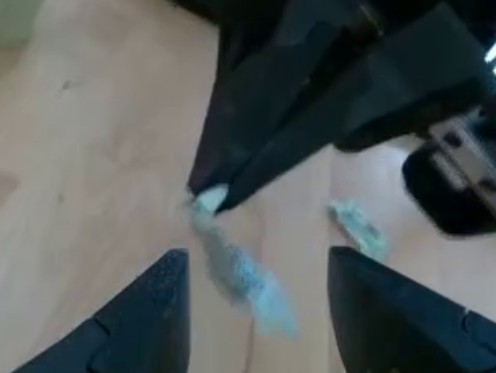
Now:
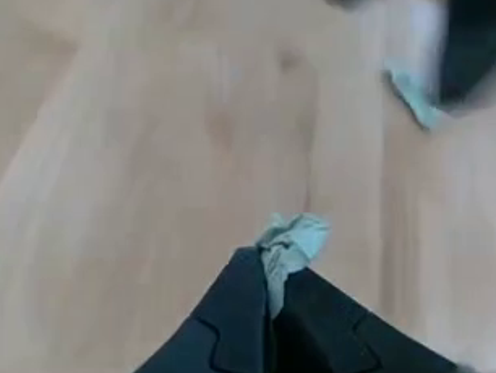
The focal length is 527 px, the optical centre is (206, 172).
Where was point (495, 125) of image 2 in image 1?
[440, 261]
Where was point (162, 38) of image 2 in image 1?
[107, 173]
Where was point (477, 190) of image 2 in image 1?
hidden
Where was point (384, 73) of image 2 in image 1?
[329, 209]
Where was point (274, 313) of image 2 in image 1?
on the gripper
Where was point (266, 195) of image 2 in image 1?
[207, 340]
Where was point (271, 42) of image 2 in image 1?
hidden
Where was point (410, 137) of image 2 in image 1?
hidden
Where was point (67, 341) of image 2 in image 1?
out of view
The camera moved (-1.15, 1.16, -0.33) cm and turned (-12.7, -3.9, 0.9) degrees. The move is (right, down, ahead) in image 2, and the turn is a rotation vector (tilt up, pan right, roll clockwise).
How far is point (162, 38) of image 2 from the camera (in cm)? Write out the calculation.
In image 1: (107, 173)
Lens distortion: small
With the camera's turn undone = (107, 173) rotated by (12.7, 3.9, -0.9) degrees = (141, 56)
Disparity in x = 141 - 162 = -21 px
Pixels from centre = 141 - 206 = -65 px
Depth = (focal length * move right - pixels from centre * move ahead) / disparity = (527 * (-1.15) - (-65) * (-0.33)) / (-21) = (-606.05 - 21.45) / (-21) = -627.5 / (-21) = 29.9 cm
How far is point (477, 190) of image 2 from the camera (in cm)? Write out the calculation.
In image 1: hidden, so can't triangulate
Estimated depth: about 33.6 cm
